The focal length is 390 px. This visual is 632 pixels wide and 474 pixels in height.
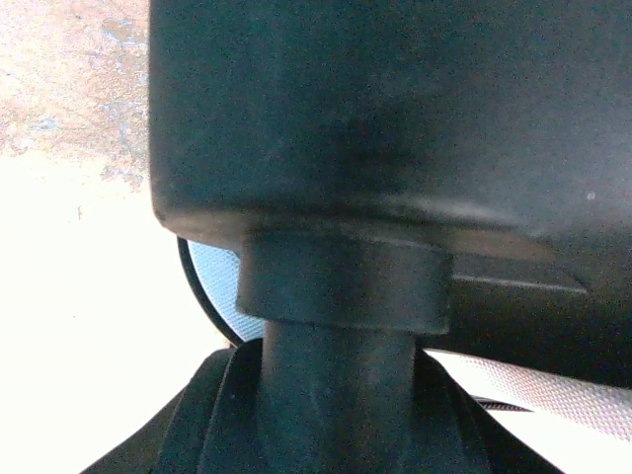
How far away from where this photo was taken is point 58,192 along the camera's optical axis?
0.225 m

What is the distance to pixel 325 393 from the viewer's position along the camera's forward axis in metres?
0.062

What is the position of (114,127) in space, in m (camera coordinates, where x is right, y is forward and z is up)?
(-0.124, 0.234, 0.067)

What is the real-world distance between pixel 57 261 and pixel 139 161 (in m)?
0.075

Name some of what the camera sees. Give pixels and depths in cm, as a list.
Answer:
- black caster stem (341, 337): 6.2 cm

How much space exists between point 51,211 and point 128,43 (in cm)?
11.4

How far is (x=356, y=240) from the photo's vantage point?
6.1cm

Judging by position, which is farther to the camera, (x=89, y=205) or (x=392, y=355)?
(x=89, y=205)

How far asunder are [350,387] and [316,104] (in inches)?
1.73

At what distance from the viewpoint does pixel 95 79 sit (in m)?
0.233

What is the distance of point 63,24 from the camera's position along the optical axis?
0.232 meters

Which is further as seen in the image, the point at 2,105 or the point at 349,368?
the point at 2,105

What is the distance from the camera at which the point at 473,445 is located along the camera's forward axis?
0.055 meters

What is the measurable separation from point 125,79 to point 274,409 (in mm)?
241

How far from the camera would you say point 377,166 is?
0.054 meters

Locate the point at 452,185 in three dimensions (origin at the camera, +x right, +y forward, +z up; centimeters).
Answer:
(1.9, 5.5, 0.8)

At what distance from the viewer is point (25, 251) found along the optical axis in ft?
0.722

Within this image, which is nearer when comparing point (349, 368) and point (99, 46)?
point (349, 368)
